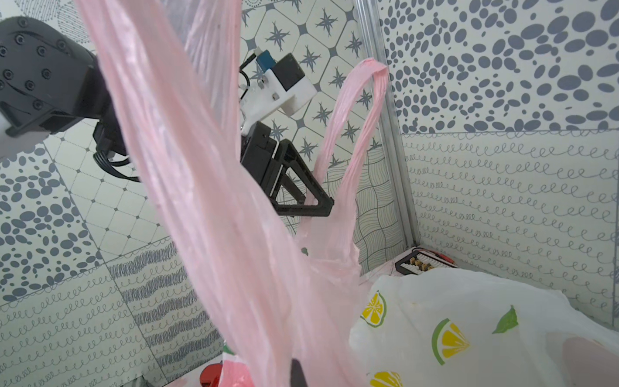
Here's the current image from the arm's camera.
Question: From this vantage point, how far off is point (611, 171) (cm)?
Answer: About 41 centimeters.

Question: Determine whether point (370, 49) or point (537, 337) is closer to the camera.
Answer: Point (537, 337).

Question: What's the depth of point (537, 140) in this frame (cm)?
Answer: About 48 centimeters.

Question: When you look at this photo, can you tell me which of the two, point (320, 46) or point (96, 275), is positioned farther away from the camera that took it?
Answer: Point (320, 46).

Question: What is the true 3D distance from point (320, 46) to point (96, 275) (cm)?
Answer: About 64 centimeters.

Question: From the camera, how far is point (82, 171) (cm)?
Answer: About 49 centimeters.

